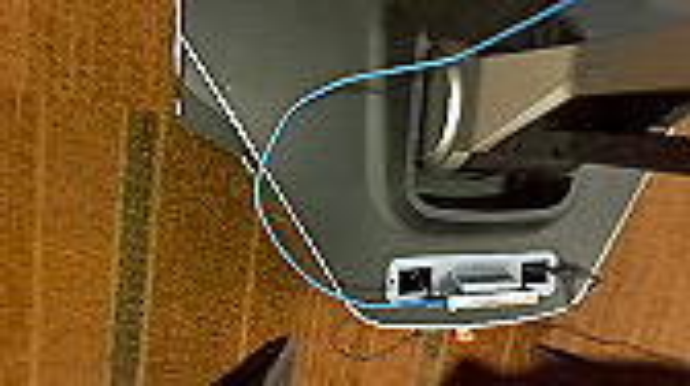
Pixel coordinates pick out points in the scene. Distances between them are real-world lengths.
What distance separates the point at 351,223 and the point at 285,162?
0.309 feet

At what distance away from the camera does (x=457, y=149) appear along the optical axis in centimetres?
32.6

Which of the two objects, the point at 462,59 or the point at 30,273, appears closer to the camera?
the point at 462,59

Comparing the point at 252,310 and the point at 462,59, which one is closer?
the point at 462,59

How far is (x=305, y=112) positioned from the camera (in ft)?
1.247

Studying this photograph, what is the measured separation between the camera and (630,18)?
0.470 meters

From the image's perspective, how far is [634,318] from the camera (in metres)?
1.005

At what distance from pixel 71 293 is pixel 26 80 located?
1.180 feet

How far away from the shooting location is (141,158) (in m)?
0.634

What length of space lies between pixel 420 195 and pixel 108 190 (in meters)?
0.528

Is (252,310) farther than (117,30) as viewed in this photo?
Yes

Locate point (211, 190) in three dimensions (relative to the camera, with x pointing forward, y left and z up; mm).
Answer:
(669, 239, 4)

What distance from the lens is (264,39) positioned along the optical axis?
0.366m

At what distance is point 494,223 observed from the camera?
0.442 m

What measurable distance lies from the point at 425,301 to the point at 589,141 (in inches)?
10.06

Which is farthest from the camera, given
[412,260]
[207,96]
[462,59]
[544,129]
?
[412,260]

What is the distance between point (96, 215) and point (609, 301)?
1196mm

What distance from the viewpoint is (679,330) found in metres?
1.053

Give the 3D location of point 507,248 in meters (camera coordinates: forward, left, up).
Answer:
(0.455, -0.198, -0.068)

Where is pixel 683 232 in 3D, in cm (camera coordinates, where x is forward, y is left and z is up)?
(99.7, -90.8, -10.4)

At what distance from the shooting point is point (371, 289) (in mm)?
411

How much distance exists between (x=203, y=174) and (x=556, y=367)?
0.646 m

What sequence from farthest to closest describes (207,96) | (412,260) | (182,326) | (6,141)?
(182,326), (6,141), (412,260), (207,96)
